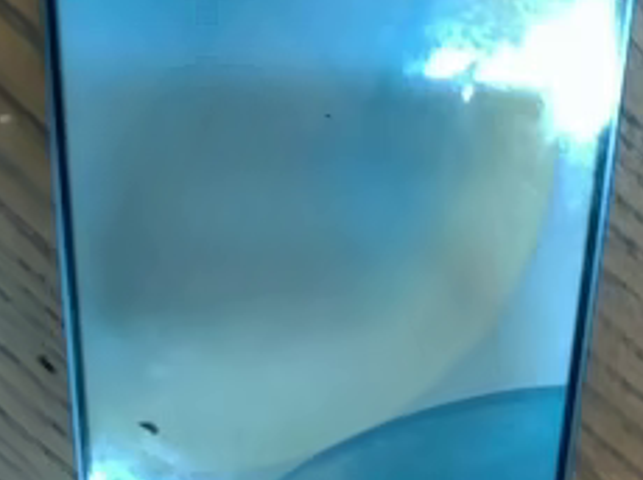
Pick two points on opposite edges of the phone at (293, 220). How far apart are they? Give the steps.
Physical size ≈ 7.5 cm
Endpoints: (60, 220), (602, 220)
Size in the image = 602 - 60 = 542 px
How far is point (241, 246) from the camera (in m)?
0.125
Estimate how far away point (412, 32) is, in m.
0.116
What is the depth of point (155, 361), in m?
0.131
